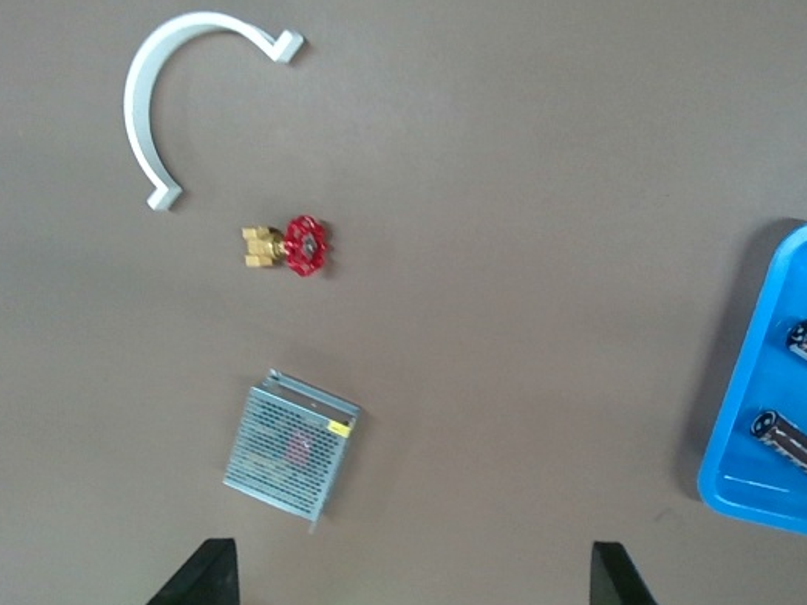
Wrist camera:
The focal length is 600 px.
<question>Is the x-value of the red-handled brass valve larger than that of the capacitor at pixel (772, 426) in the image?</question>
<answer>no</answer>
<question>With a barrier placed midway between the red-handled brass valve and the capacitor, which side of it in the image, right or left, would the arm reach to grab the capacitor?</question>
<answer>right</answer>
